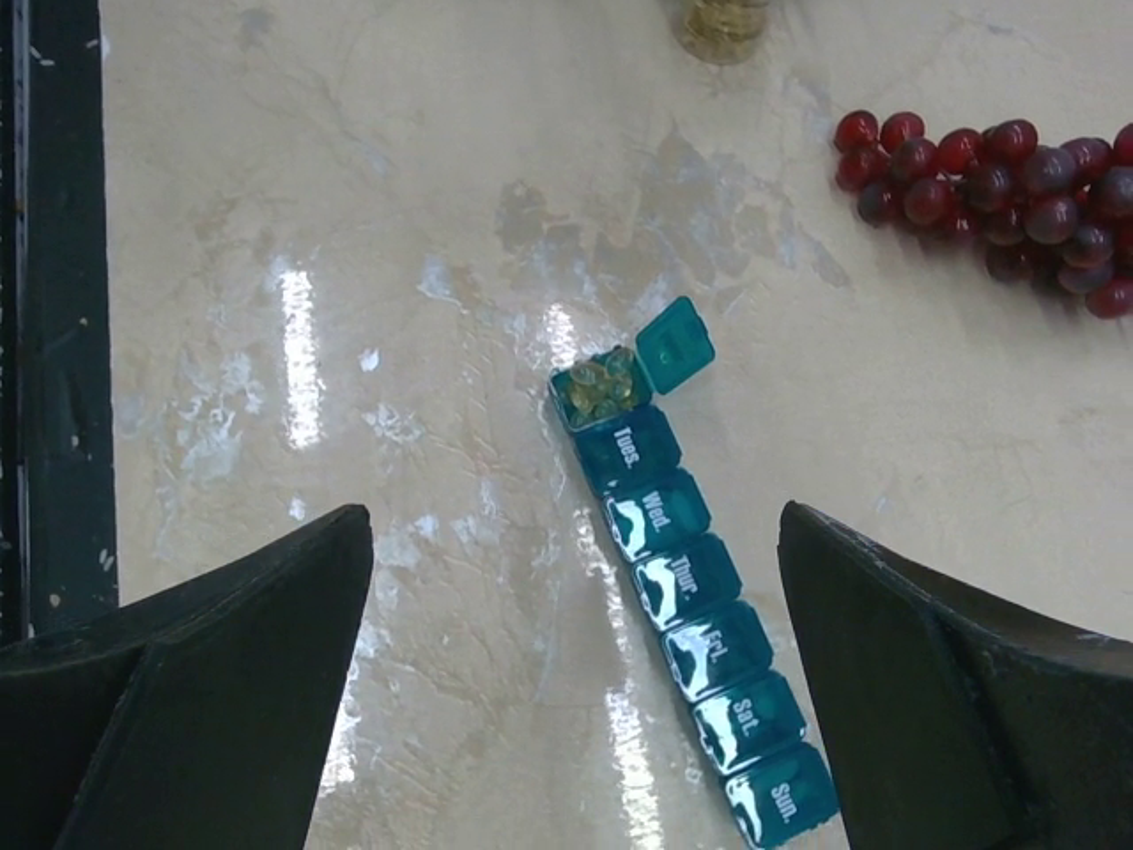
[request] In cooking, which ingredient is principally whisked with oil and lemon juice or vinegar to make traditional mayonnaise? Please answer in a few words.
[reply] Egg yolks
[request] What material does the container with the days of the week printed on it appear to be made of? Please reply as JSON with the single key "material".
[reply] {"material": "plastic"}
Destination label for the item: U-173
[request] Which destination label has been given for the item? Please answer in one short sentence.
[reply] The destination label given is U-173.
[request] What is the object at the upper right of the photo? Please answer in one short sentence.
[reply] It is a bunch of red grapes.
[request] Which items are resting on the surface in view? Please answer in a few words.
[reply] Pill organiser, grapes, amber transparent object
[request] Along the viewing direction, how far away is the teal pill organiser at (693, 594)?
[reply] 0.272 m
